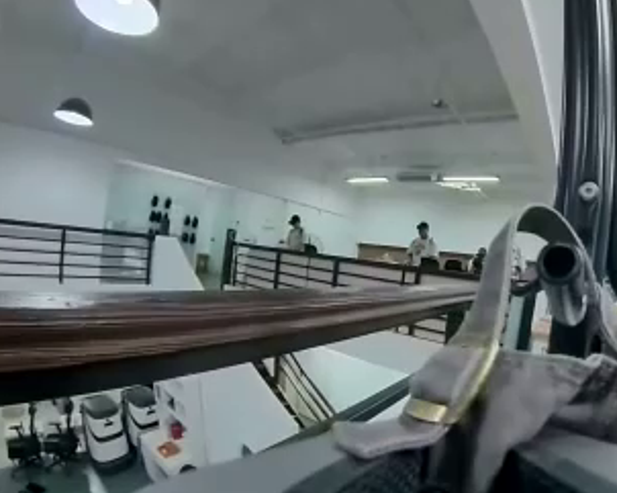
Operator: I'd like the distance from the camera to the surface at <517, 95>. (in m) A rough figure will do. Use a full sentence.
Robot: In camera coordinates, the surface at <517, 95> has a depth of 1.4 m.
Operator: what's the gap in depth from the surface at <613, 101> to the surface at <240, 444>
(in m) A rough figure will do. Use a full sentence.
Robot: Along the optical axis, the surface at <240, 444> is offset behind the surface at <613, 101> by 3.3 m.
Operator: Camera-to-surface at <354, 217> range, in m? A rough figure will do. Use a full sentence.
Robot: The surface at <354, 217> has a depth from the camera of 5.7 m.
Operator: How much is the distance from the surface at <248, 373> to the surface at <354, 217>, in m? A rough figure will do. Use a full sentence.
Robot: As the crow flies, the surface at <248, 373> to the surface at <354, 217> is 3.3 m.
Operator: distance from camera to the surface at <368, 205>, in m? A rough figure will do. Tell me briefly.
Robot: The depth of the surface at <368, 205> is 5.6 m.
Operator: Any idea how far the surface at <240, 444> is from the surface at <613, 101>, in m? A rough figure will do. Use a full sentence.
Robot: Going straight from the surface at <240, 444> to the surface at <613, 101> covers 4.3 m.
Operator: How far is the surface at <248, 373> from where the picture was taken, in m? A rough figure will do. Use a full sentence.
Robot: Relative to the camera, the surface at <248, 373> sits at a depth of 3.4 m.
